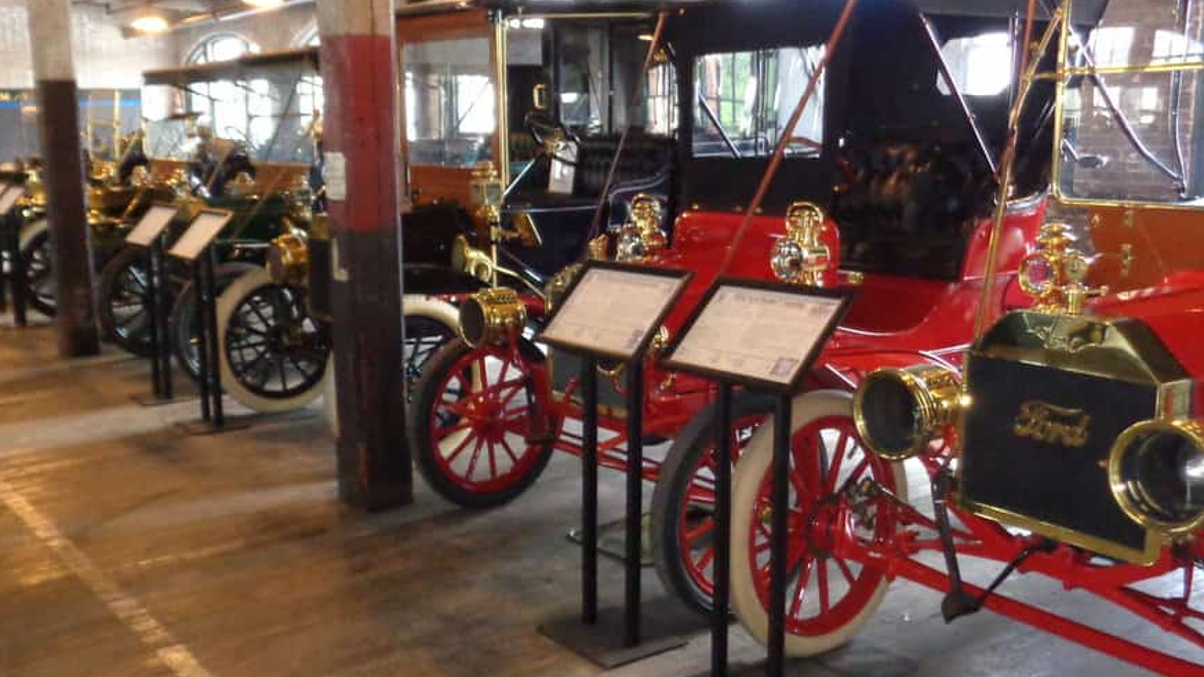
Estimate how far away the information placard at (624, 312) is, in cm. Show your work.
Opposite edges: (539, 338), (690, 276)
Physical size ≈ 43.3 cm
Size in pixels = √((690 - 539)² + (338 - 276)²) = 163 px
Focal length ≈ 1180 px
Depth = focal length · physical size / size in pixels = 1180 · 43.3 / 163 = 313.5 cm
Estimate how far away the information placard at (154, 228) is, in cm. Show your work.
Opposite edges: (170, 206), (135, 245)
Physical size ≈ 27.6 cm
Size in pixels = √((170 - 135)² + (245 - 206)²) = 52 px
Depth = focal length · physical size / size in pixels = 1180 · 27.6 / 52 = 626.3 cm
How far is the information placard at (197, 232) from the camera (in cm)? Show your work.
Opposite edges: (220, 209), (179, 259)
Physical size ≈ 30.1 cm
Size in pixels = √((220 - 179)² + (259 - 209)²) = 65 px
Depth = focal length · physical size / size in pixels = 1180 · 30.1 / 65 = 546.4 cm
